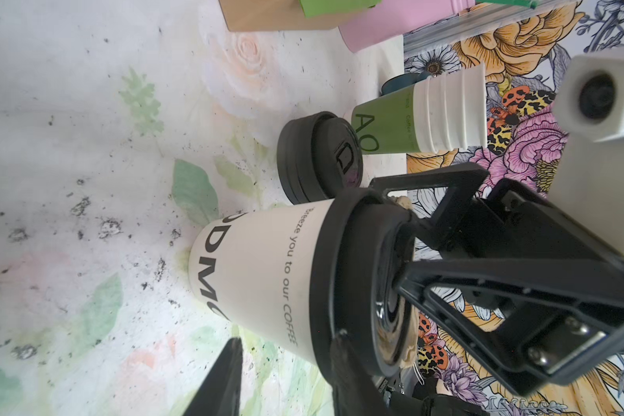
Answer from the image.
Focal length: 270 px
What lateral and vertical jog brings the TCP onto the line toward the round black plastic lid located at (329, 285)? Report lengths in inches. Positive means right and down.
[+0.7, -0.5]

